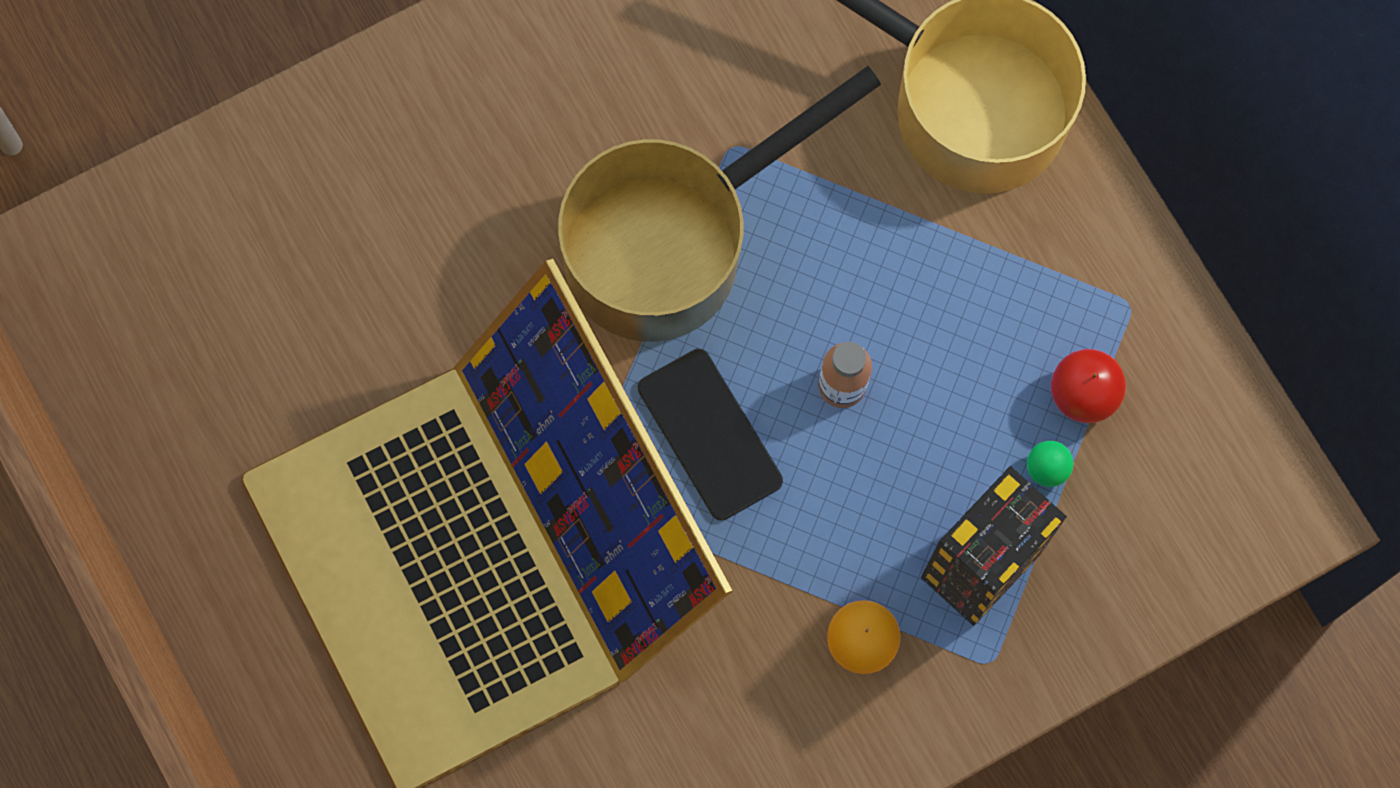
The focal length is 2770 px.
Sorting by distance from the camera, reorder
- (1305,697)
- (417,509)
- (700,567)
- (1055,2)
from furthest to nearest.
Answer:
1. (1305,697)
2. (1055,2)
3. (417,509)
4. (700,567)

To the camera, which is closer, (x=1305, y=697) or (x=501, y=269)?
(x=501, y=269)

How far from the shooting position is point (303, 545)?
99.96 inches

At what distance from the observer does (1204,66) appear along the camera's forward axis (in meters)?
2.938

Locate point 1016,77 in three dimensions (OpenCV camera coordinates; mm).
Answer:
(306, -306, 2682)

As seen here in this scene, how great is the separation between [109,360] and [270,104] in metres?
0.292

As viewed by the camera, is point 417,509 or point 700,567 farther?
point 417,509

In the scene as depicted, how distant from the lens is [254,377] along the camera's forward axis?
2592mm

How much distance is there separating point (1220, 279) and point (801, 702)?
95.6cm

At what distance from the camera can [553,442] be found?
8.177 feet

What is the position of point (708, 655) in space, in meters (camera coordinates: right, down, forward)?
(0.008, 0.239, 2.533)

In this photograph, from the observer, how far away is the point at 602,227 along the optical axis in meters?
2.632

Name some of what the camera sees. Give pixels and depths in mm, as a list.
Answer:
- box [992, 545]: 2397 mm

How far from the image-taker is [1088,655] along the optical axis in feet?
8.335

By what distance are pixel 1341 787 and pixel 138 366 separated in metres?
1.662

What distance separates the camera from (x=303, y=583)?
2530mm

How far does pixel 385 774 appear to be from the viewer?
98.35 inches

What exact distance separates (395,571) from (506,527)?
10.9 cm
